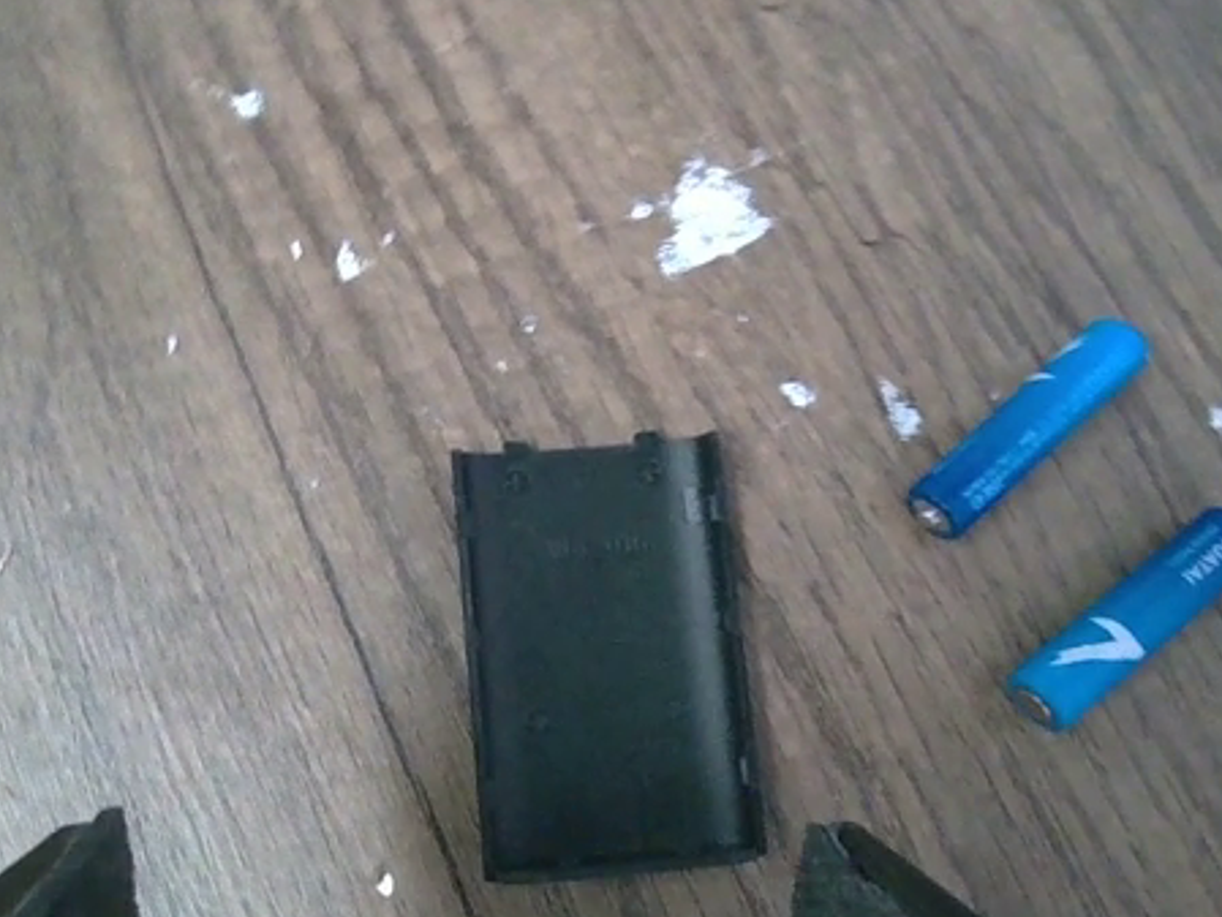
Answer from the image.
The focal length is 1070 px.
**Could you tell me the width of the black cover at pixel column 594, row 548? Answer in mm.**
41 mm.

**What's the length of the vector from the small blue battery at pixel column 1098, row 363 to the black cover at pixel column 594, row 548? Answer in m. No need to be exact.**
0.08 m.

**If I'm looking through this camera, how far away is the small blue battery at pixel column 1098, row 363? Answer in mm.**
160 mm.

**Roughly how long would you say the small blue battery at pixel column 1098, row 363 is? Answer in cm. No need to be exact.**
4 cm.

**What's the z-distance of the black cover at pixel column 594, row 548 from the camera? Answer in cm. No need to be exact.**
16 cm.

